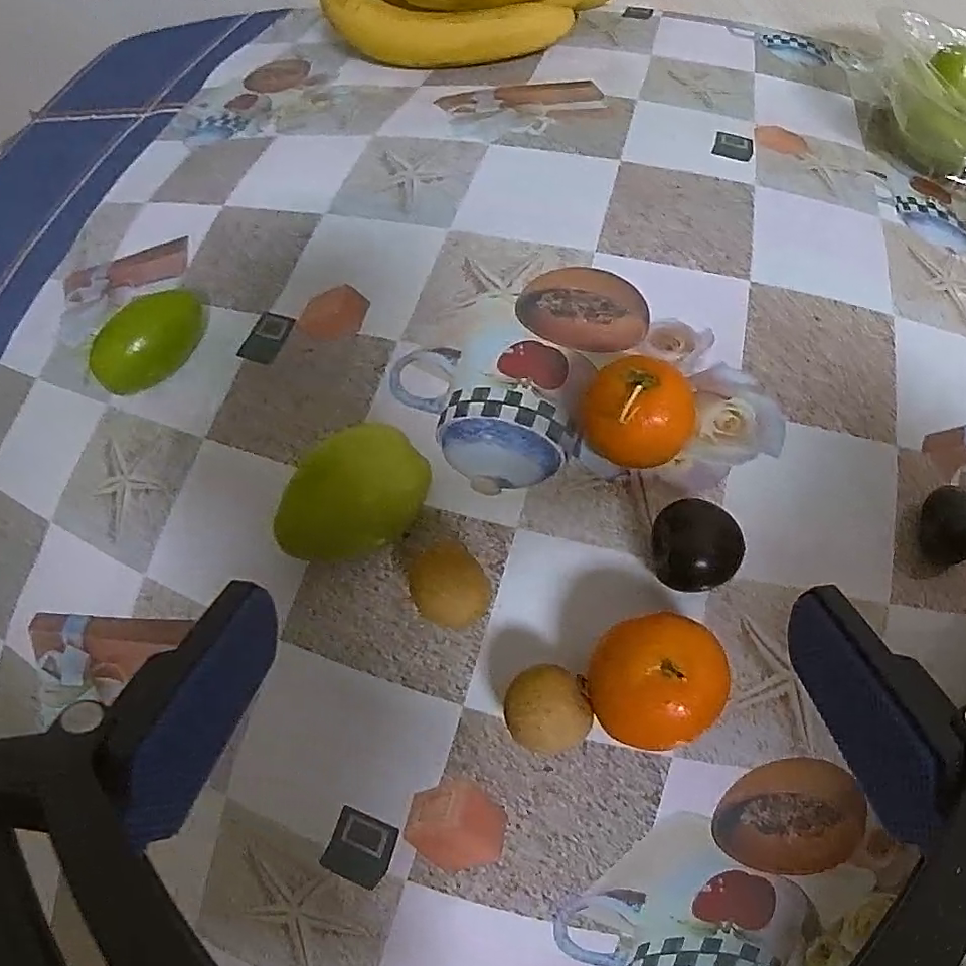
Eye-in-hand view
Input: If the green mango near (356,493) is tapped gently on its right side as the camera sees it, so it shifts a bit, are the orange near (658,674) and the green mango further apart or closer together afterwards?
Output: further apart
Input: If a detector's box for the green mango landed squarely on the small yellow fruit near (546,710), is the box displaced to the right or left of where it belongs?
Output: right
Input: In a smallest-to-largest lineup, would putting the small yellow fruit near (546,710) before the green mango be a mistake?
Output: no
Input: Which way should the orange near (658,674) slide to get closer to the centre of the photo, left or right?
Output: left
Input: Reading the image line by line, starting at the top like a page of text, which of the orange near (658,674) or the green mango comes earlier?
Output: the green mango
